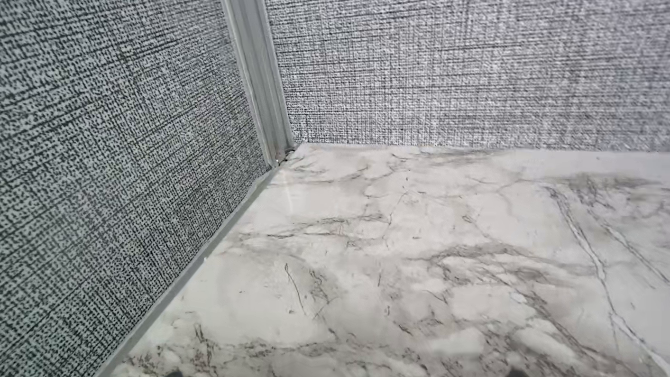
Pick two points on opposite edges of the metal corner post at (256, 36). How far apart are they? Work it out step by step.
Real size ≈ 5.5 cm
Opposite edges: (233, 42), (270, 33)
Size in pixels = √((270 - 233)² + (42 - 33)²) = 38 px
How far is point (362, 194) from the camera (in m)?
0.379
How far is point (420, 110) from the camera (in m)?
0.470
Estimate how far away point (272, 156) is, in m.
0.549
